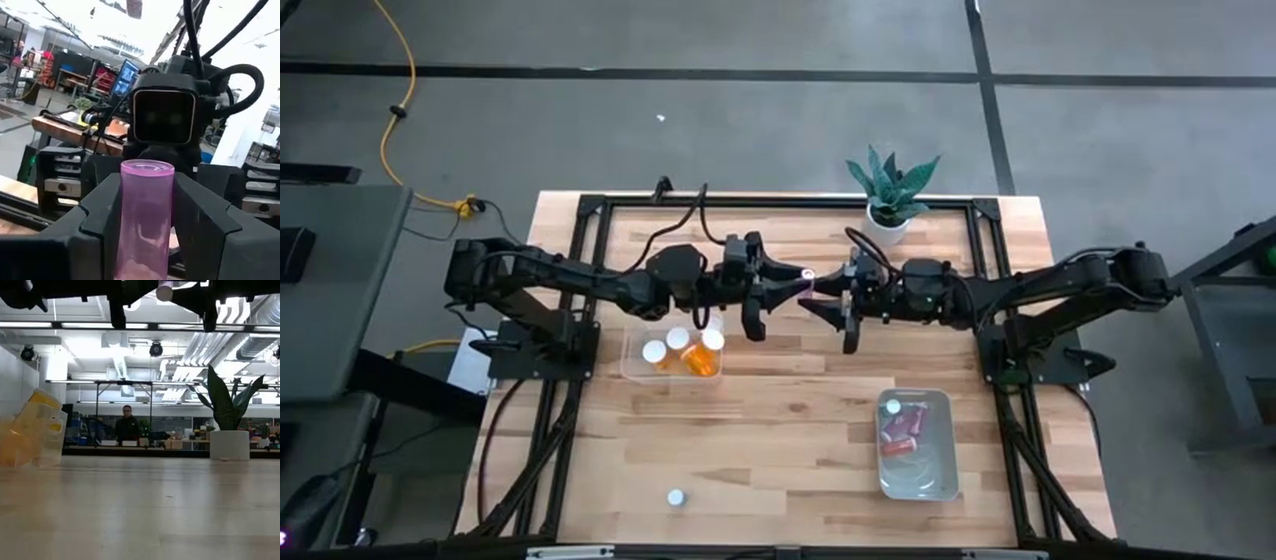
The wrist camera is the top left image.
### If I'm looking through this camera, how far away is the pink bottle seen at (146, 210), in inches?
Approx. 3.8 inches

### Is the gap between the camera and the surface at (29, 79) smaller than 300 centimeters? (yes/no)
No

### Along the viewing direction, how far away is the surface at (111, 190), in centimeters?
Approx. 8.5 centimeters

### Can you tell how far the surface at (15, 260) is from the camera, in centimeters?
Approx. 3.4 centimeters

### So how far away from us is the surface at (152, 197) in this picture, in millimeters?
Approx. 96 millimeters

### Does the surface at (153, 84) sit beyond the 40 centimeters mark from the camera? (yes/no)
No

